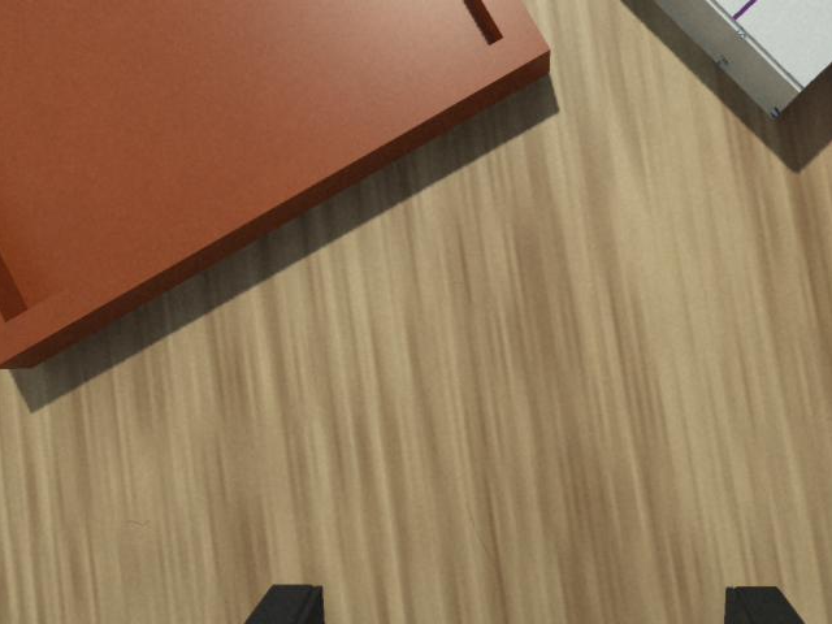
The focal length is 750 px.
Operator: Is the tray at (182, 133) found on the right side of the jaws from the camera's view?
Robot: No.
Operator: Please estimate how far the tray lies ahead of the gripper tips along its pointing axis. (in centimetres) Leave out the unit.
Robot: 4.8
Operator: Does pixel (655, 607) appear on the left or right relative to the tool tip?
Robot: right
